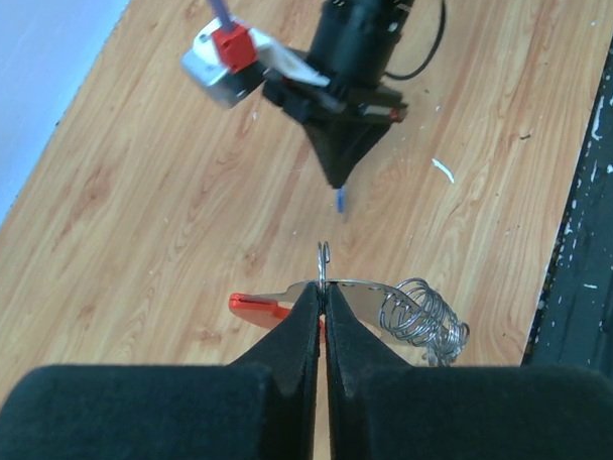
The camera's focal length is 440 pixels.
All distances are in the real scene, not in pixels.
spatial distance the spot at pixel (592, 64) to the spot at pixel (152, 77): 55.2 centimetres
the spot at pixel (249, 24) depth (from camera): 59.9 centimetres
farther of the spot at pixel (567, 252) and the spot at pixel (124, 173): the spot at pixel (124, 173)
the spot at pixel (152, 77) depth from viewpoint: 64.0 centimetres
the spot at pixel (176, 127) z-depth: 58.3 centimetres
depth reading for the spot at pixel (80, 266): 56.1 centimetres
